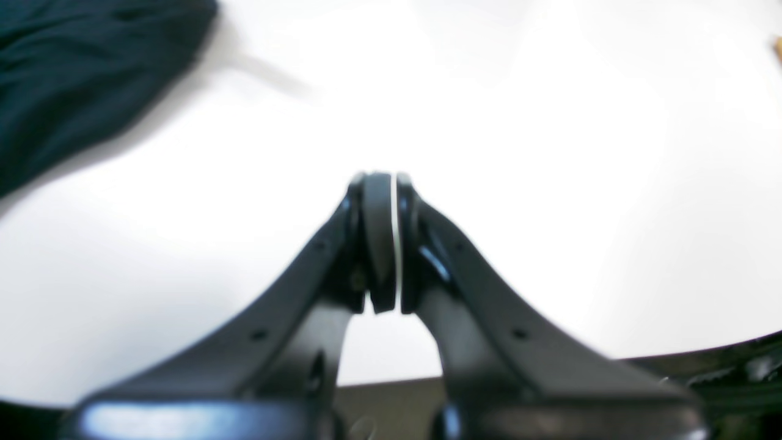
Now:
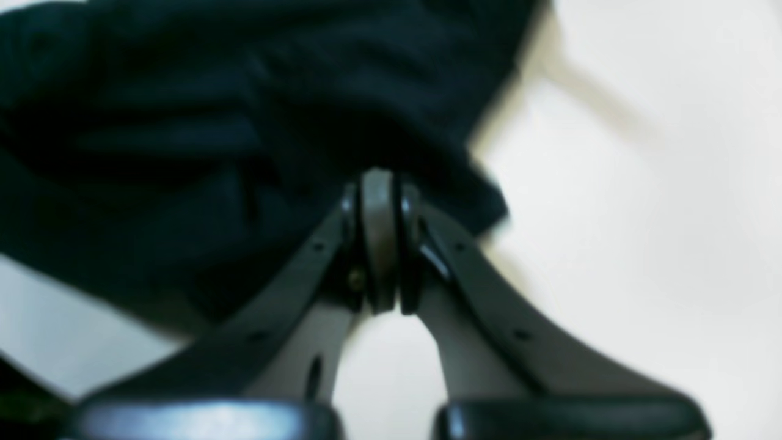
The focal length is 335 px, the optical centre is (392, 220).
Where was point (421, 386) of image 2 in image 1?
[182, 289]
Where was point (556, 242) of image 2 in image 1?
[286, 146]
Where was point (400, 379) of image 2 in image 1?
[160, 289]
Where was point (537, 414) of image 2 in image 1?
on the gripper
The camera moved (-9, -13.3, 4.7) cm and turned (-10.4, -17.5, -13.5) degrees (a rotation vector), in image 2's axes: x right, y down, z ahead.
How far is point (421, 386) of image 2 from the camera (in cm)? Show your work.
Same point in image 1: (182, 289)
Lens distortion: small
Corrected for the turn = (182, 289) rotated by (10.4, 17.5, 13.5) degrees = (303, 190)
Shift in y = 190 - 386 = -196 px
Pixels from centre = 190 - 220 = -30 px
Depth = (focal length × move down - pixels from centre × move ahead) / shift = (335 × (-13.3) - (-30) × 4.7) / (-196) = (-4455.5 - (-141)) / (-196) = -4314.5 / (-196) = 22.0 cm
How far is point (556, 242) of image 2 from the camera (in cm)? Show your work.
Same point in image 1: (286, 146)
Lens distortion: small
Corrected for the turn = (286, 146) rotated by (10.4, 17.5, 13.5) degrees = (415, 72)
Shift in y = 72 - 242 = -170 px
Pixels from centre = 72 - 220 = -148 px
Depth = (focal length × move down - pixels from centre × move ahead) / shift = (335 × (-13.3) - (-148) × 4.7) / (-170) = (-4455.5 - (-695.6)) / (-170) = -3759.9 / (-170) = 22.1 cm
